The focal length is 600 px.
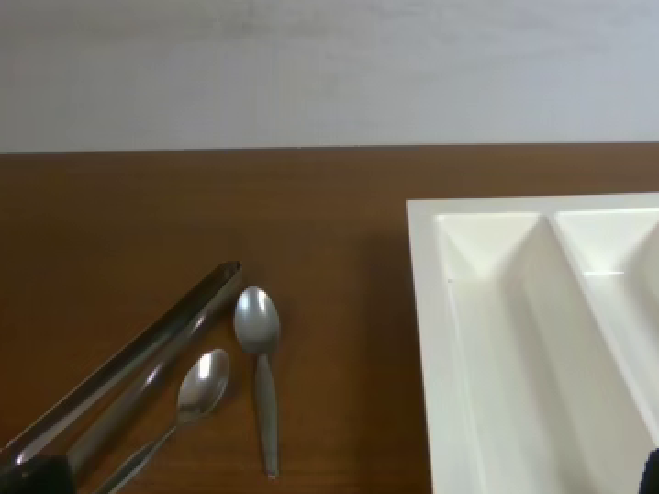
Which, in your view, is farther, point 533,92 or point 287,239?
point 533,92

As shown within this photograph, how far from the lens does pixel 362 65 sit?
582 millimetres

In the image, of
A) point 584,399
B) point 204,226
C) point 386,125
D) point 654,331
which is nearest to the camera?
point 584,399

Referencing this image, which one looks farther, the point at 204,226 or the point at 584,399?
the point at 204,226

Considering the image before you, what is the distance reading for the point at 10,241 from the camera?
517 millimetres

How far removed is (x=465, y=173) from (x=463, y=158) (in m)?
0.033

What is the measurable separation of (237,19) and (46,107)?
23.3cm

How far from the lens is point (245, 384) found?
13.60 inches

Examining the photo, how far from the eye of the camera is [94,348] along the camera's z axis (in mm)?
387

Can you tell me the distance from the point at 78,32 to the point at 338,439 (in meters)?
0.497

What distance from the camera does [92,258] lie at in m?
0.482

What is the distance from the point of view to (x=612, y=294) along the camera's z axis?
1.265 feet

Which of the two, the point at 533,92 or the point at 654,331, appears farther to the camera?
the point at 533,92

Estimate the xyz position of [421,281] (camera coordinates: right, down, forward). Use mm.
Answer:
(53, 20, 338)

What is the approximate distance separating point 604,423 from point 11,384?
1.102 feet

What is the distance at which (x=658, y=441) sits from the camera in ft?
0.760

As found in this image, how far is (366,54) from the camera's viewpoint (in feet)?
1.888

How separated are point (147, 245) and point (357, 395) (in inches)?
9.59

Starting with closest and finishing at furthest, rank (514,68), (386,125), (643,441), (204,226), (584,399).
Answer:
(643,441) < (584,399) < (204,226) < (514,68) < (386,125)

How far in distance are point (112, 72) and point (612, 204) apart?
19.30 inches

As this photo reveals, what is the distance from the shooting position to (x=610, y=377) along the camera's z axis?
276mm

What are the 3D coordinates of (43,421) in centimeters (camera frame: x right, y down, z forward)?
(-15.8, 9.7, 33.4)

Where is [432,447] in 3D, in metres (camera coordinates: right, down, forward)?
(0.042, 0.081, 0.236)
